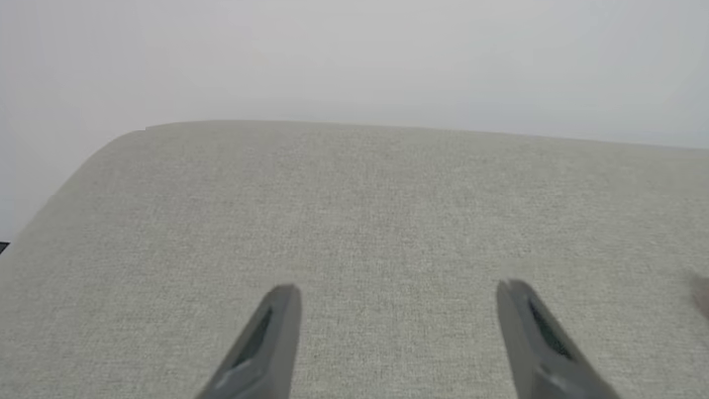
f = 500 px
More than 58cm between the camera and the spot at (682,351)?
No.
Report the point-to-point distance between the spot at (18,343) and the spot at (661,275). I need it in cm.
39.2cm.
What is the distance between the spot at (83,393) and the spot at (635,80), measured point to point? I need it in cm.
65.2cm.
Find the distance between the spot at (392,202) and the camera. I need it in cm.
37.5cm.
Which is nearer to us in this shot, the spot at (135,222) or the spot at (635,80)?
The spot at (135,222).
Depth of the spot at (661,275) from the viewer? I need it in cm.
29.9cm.
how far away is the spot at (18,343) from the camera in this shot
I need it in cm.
29.0cm.
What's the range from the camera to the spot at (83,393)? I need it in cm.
25.9cm.
